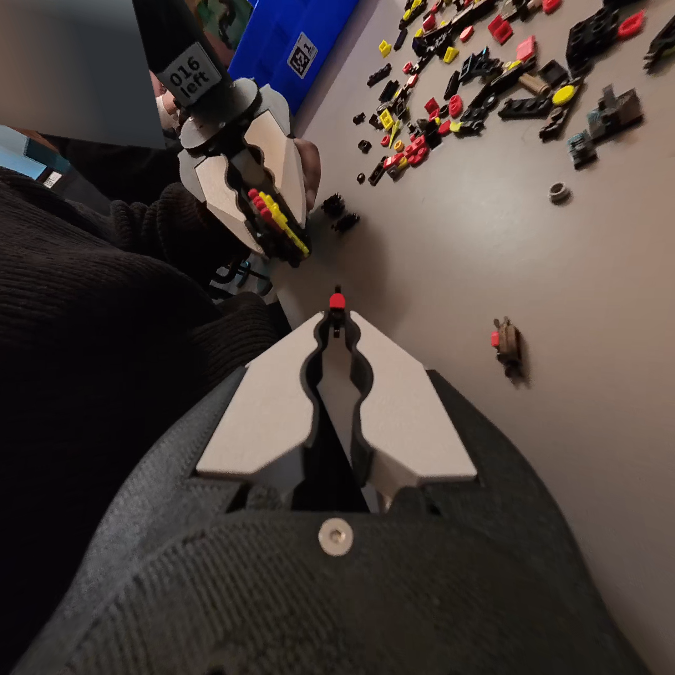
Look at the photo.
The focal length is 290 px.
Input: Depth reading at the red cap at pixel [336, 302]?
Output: 14.8 cm
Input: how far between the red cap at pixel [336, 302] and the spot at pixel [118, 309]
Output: 15.8 cm
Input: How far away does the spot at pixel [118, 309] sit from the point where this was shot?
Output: 19.8 cm
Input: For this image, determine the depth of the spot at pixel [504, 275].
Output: 14.2 cm
